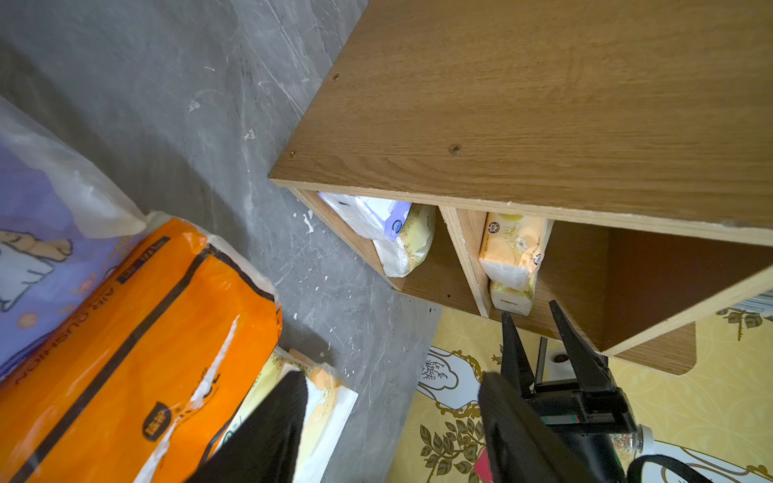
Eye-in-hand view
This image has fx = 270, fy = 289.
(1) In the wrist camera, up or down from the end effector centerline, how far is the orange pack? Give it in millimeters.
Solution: down 22 mm
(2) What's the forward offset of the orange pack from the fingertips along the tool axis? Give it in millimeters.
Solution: 10 mm
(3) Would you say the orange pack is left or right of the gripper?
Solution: left
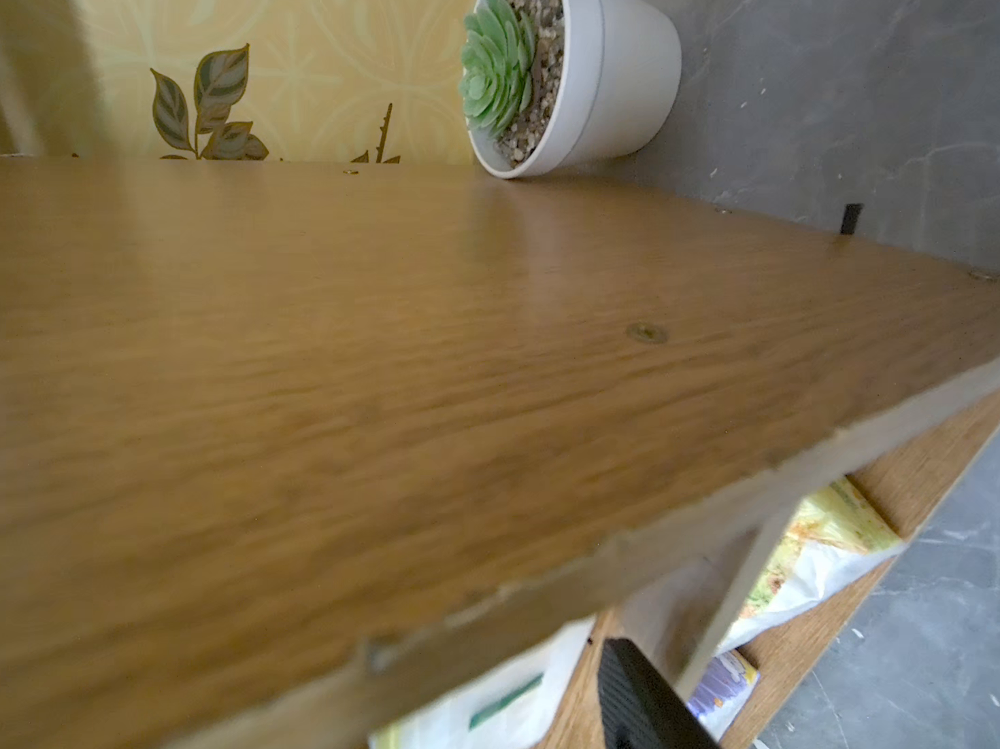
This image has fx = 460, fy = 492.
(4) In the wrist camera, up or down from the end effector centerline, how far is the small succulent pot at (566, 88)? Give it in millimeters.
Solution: up 113 mm
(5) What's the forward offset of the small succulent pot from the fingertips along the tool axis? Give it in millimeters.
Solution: 178 mm
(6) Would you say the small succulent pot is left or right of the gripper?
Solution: right
